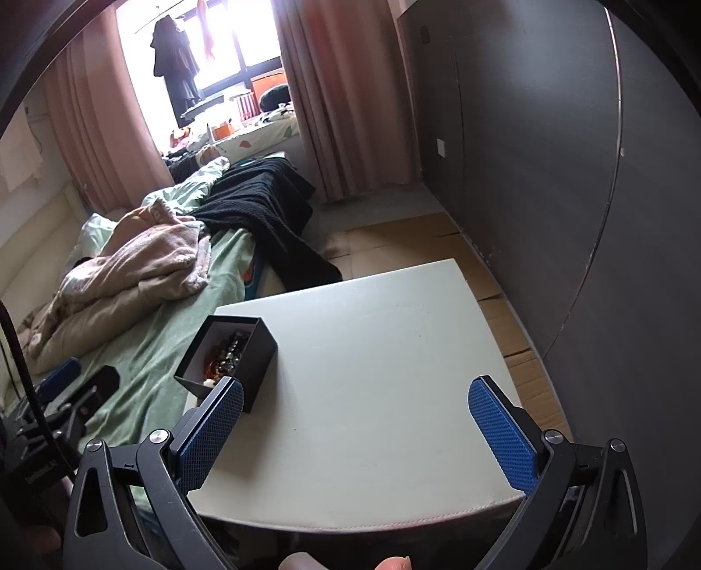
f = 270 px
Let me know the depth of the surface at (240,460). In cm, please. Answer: I'd estimate 25.6 centimetres.
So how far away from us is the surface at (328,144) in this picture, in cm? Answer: The depth is 135.4 centimetres.
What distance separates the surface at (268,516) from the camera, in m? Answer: The depth is 0.203 metres.
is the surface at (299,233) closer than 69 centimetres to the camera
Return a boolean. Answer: False
